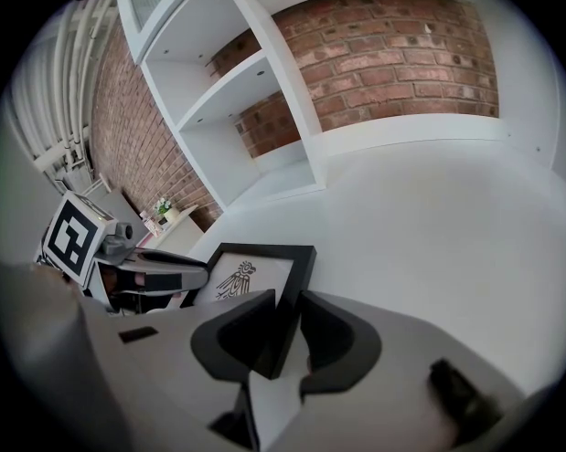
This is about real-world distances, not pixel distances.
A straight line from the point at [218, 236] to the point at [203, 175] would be 7 inches long.
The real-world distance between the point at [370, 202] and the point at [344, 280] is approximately 5 inches.
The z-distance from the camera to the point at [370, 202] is 7 inches.
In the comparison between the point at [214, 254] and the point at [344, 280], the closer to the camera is the point at [344, 280].
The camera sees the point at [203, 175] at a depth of 12 inches.
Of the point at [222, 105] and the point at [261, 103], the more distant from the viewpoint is the point at [261, 103].
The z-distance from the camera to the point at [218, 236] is 11 inches.
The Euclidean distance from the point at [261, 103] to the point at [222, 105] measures 10 inches.
